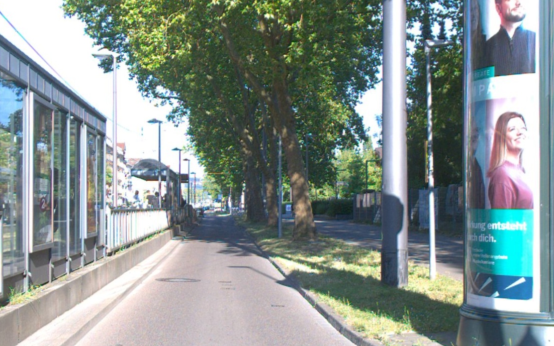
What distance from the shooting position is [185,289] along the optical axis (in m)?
15.8

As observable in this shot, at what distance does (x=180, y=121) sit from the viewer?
7792 centimetres

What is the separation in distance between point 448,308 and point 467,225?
306 centimetres

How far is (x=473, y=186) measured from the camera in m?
8.86

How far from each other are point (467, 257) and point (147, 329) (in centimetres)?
414

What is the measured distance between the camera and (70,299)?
11.2m

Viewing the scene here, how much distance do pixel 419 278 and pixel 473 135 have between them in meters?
8.08

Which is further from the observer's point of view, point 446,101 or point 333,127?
point 333,127

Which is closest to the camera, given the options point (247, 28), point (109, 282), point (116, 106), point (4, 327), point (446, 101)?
point (4, 327)

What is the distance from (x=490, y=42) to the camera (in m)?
8.60

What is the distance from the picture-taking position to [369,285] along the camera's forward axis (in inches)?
613

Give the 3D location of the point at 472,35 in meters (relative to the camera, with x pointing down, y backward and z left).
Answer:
(-1.42, -9.01, -2.11)

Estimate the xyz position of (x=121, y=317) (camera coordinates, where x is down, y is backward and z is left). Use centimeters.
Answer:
(196, -1141, 222)

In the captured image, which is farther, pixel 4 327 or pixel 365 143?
pixel 365 143

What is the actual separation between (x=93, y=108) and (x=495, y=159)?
8267mm

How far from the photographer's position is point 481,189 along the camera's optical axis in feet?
28.5

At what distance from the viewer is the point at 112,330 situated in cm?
1020

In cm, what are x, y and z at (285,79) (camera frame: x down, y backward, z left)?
(-355, -3250, -31)

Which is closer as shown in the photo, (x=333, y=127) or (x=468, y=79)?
(x=468, y=79)

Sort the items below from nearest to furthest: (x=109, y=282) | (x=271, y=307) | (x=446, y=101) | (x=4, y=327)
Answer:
(x=4, y=327), (x=271, y=307), (x=109, y=282), (x=446, y=101)

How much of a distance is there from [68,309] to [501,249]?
5.81m

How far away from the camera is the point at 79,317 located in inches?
408

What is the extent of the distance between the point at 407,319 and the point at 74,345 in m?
4.37
